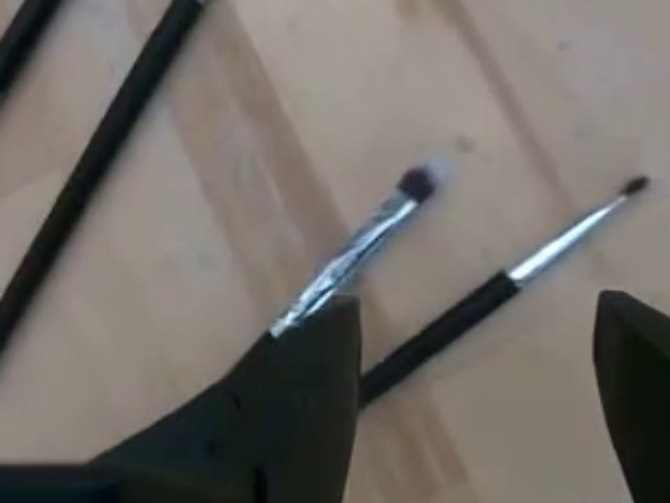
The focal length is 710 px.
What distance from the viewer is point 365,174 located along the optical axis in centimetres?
15.4

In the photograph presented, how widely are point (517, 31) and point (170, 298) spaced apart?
0.314 feet

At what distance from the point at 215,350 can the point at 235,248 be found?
0.072 ft

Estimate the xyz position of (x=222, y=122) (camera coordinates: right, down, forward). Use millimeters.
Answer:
(-24, -28, 158)

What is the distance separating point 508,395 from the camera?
150 mm

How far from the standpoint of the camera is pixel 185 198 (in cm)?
15.8

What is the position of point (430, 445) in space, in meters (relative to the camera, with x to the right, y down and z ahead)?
(0.020, 0.041, 0.151)

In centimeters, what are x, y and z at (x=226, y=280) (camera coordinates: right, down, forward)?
(-2.3, 0.6, 15.7)

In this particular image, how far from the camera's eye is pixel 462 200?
152 millimetres

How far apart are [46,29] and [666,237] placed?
14.5 cm

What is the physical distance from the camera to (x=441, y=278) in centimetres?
15.2

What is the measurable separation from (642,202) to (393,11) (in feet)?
0.226

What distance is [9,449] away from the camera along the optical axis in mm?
160

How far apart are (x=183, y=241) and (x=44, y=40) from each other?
56mm

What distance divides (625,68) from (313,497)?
4.61 inches

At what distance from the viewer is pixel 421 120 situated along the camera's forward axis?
15.3 cm

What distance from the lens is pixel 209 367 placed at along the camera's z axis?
0.157 meters

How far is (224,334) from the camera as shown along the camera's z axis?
157 mm
